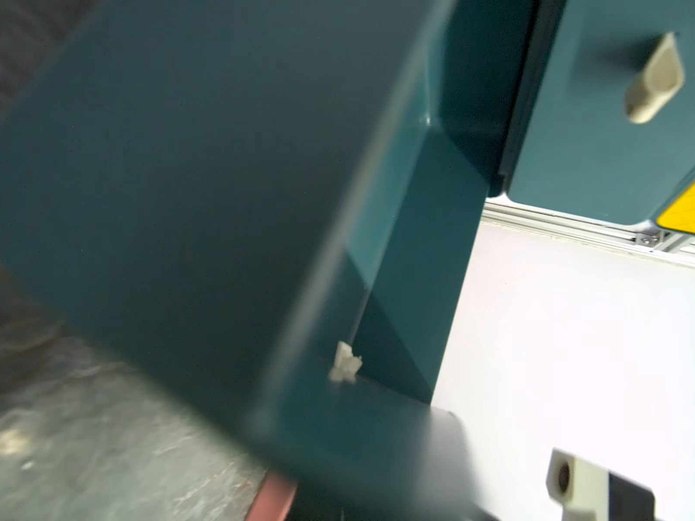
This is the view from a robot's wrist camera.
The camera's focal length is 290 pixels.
### Which one is more distant from the lens: the spot at x=642, y=43 or the spot at x=49, y=416?
the spot at x=642, y=43

### Would you say the spot at x=390, y=304 or the spot at x=483, y=458 is farther from the camera?
the spot at x=483, y=458

### Say the depth of the spot at x=672, y=184. (in centimetres)
14.7 cm

### depth from camera for the spot at x=70, y=417
(in centimetres)
7.1 cm

### Camera-to-spot at x=599, y=413 range (centimetres)?
55.6 cm

